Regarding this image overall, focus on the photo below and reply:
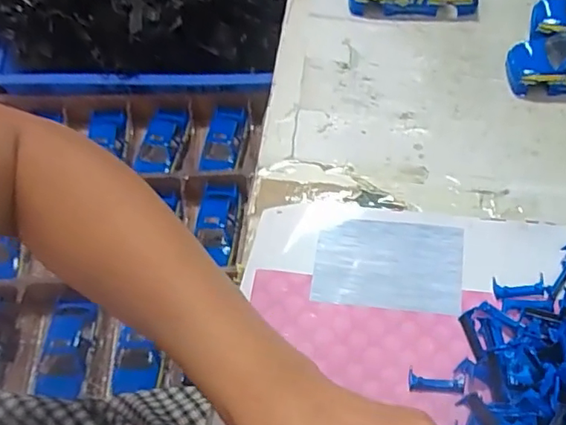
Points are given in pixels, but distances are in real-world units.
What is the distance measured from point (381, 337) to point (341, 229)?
0.303 ft

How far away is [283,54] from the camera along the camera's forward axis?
55.8cm

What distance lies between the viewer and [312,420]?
239 mm

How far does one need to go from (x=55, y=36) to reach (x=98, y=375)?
47.1 cm

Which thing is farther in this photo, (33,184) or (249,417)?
(33,184)

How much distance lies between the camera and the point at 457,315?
1.197 ft

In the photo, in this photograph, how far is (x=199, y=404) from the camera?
1.630ft

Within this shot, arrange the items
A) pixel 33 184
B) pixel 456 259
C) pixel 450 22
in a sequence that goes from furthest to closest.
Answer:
pixel 450 22, pixel 456 259, pixel 33 184

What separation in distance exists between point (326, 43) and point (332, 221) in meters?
0.222

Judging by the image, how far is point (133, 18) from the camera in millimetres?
854

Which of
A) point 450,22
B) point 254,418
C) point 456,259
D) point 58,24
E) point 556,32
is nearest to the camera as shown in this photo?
point 254,418

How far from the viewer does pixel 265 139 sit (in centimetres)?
49.8

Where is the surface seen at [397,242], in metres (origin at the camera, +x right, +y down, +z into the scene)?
(0.086, 0.022, 0.399)

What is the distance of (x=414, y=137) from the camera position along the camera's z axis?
0.479m

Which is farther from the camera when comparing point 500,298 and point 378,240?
point 378,240

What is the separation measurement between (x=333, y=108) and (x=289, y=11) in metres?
0.149

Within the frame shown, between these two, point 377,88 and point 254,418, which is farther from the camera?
point 377,88

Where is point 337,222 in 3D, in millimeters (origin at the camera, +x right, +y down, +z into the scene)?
(44, 8, 422)

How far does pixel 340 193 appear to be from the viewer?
0.446 metres

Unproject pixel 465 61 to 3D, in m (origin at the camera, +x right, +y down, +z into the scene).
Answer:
(0.180, -0.145, 0.533)

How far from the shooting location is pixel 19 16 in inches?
34.71

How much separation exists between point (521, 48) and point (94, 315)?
0.533 meters

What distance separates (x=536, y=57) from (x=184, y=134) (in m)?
0.499
